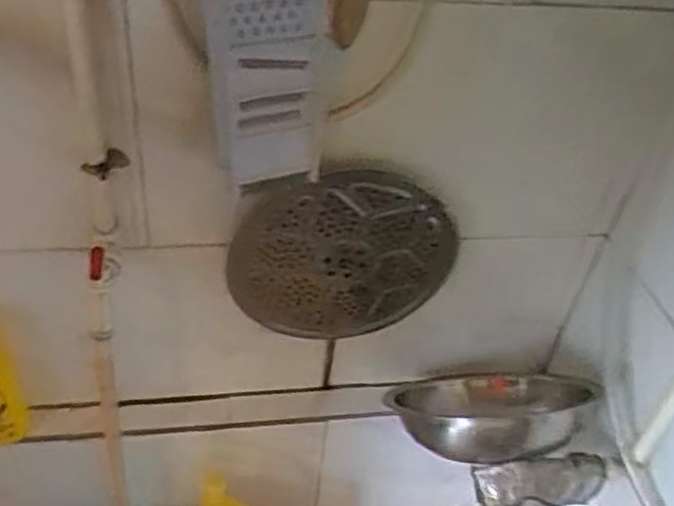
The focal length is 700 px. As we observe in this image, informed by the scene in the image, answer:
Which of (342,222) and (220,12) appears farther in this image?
(342,222)

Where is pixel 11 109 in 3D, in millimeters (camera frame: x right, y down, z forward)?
(-328, -144, 704)

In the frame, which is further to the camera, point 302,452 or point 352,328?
point 302,452

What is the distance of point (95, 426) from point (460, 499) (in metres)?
0.654

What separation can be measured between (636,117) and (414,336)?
0.417 m

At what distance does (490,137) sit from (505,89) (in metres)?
0.061

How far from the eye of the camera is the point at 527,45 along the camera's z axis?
30.13 inches

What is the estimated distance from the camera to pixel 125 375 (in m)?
0.982

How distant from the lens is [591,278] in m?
0.989

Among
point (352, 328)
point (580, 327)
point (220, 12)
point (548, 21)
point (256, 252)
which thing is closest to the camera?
point (220, 12)

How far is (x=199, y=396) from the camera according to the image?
101.1cm

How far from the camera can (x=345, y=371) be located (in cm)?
104.1

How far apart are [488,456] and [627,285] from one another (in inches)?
13.02

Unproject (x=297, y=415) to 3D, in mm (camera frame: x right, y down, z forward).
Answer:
(-59, 243, 1045)

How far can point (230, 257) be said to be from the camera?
0.827m

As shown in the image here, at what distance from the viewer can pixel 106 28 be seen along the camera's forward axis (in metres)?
0.615

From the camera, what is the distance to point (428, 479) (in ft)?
3.881

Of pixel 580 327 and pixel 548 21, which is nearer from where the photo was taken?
pixel 548 21

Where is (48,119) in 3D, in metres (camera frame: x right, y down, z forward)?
(-0.289, -0.134, 0.700)

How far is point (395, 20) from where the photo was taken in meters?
0.688

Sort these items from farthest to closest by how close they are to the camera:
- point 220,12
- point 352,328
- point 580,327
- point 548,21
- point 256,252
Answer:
point 580,327 → point 352,328 → point 256,252 → point 548,21 → point 220,12

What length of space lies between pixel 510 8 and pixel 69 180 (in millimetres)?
495

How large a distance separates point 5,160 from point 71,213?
85mm
